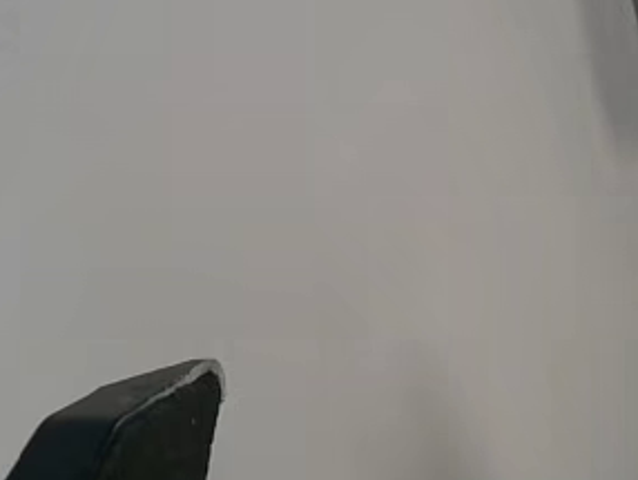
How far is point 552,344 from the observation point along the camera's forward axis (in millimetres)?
147

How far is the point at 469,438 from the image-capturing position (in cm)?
14.5

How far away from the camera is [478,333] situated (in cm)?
15.4

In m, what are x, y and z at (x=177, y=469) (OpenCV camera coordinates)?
(-0.014, 0.023, 0.087)

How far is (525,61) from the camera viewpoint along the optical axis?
176 millimetres

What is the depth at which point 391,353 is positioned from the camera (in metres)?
0.159

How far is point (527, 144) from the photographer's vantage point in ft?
0.550

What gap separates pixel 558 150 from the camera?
6.46 inches

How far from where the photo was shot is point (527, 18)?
0.181 meters

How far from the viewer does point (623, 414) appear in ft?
0.445
